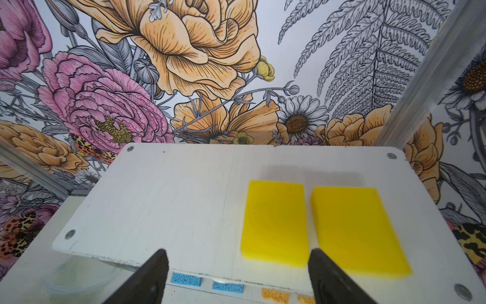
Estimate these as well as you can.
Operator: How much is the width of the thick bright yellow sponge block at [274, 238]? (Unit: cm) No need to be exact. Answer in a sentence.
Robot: It measures about 7 cm.
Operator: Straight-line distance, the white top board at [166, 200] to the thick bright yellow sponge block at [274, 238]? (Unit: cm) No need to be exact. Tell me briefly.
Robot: Around 17 cm, point to point.
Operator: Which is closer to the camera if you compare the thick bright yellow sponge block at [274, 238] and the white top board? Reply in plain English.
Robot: The thick bright yellow sponge block, by the look of it.
